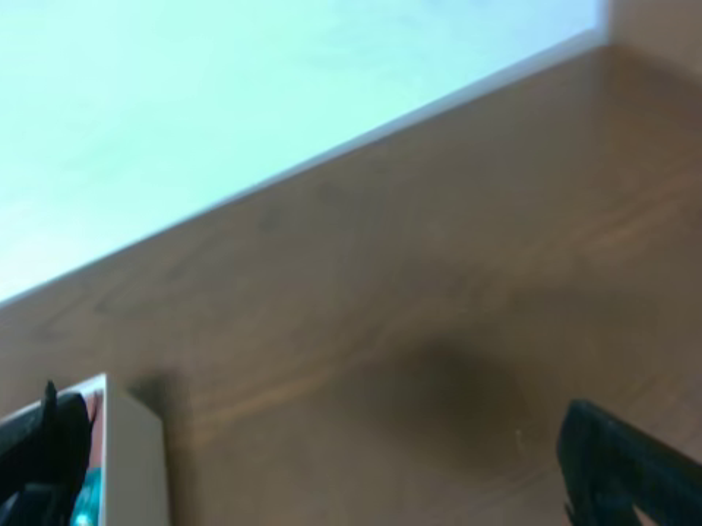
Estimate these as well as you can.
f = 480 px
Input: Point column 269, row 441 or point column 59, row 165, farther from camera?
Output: point column 59, row 165
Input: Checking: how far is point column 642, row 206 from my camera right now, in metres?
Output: 0.485 m
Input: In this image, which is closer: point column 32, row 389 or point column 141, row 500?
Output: point column 141, row 500
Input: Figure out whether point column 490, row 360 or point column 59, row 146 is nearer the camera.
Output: point column 490, row 360
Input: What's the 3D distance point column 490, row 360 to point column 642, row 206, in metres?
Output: 0.231 m
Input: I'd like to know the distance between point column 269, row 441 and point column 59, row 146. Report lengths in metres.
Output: 0.434 m
